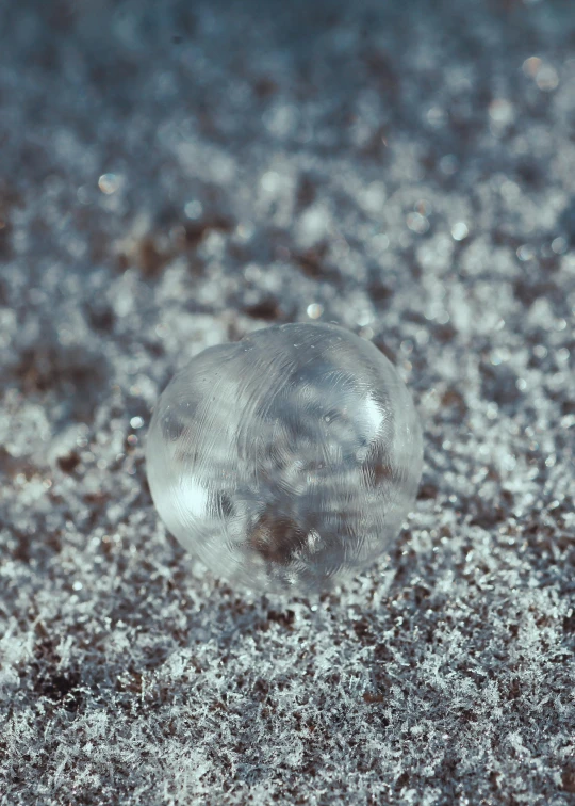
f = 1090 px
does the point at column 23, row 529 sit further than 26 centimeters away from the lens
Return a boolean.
False
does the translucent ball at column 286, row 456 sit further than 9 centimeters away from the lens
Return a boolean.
True
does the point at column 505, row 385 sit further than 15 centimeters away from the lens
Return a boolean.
True
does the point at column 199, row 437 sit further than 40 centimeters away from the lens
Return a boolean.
False
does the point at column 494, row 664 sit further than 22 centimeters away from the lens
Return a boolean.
False
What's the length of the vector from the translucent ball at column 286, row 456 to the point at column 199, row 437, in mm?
13
